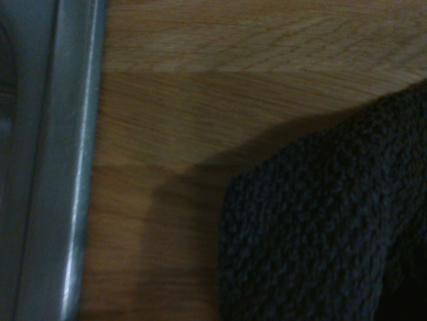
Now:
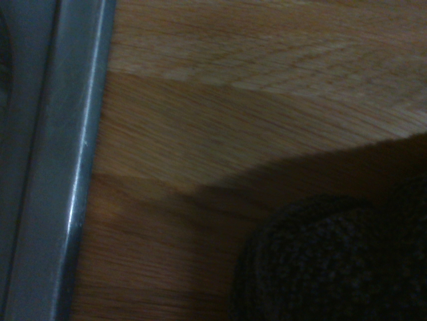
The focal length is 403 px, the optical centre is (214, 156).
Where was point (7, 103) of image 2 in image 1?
[14, 111]
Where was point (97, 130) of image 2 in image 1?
[95, 125]
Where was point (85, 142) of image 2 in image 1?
[85, 136]
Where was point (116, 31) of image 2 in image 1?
[106, 37]
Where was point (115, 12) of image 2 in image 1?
[104, 20]
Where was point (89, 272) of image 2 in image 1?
[98, 257]
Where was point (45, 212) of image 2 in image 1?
[53, 203]
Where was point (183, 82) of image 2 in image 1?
[171, 73]
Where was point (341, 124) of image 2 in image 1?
[325, 92]
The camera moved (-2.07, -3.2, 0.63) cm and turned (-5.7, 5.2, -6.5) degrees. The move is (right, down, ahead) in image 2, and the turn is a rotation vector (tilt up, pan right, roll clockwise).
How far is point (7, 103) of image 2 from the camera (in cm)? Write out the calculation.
In image 1: (14, 111)
Lens distortion: small
With the camera's turn undone = (14, 111) rotated by (5.7, -5.2, 6.5) degrees = (-29, 40)
Shift in y = 40 - 103 = -63 px
Pixels from centre = 40 - 156 = -116 px
Depth = (focal length * move down - pixels from centre * move ahead) / shift = (403 * (-3.2) - (-116) * 0.63) / (-63) = (-1289.6 - (-73.08)) / (-63) = -1216.52 / (-63) = 19.3 cm
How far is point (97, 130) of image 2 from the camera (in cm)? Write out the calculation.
In image 1: (95, 125)
Lens distortion: small
With the camera's turn undone = (95, 125) rotated by (5.7, -5.2, 6.5) degrees = (59, 67)
Shift in y = 67 - 130 = -63 px
Pixels from centre = 67 - 156 = -89 px
Depth = (focal length * move down - pixels from centre * move ahead) / shift = (403 * (-3.2) - (-89) * 0.63) / (-63) = (-1289.6 - (-56.07)) / (-63) = -1233.53 / (-63) = 19.6 cm
